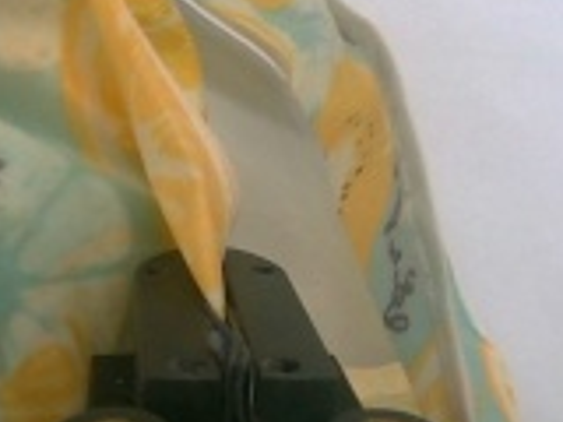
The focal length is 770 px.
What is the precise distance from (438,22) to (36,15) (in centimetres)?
10.3

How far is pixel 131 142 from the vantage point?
99mm

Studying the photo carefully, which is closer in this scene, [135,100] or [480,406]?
[135,100]

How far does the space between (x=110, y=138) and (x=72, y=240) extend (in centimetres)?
1.6

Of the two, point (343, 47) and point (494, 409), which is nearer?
point (494, 409)

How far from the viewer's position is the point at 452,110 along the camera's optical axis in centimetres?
16.6

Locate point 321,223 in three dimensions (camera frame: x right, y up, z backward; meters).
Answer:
(0.006, -0.002, -0.128)

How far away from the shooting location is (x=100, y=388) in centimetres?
8.2

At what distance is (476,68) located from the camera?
0.171 metres

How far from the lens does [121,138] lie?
9.8 cm

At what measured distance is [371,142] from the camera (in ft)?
0.483

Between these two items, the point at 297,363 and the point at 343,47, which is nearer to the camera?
the point at 297,363

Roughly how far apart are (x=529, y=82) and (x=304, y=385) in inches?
4.43

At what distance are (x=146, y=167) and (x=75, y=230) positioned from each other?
0.013 m

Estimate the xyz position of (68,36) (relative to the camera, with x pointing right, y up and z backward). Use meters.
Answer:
(-0.028, 0.023, -0.097)

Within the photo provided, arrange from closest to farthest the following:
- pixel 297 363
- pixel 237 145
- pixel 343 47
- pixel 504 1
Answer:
pixel 297 363 < pixel 237 145 < pixel 343 47 < pixel 504 1

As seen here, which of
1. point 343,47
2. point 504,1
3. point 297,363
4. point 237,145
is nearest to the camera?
point 297,363

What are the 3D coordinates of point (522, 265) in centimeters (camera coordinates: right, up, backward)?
(4.3, -1.0, -15.1)

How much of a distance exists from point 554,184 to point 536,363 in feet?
0.121

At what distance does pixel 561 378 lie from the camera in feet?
0.466

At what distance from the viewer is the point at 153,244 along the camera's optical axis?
98 mm

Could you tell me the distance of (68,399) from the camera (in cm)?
8.5
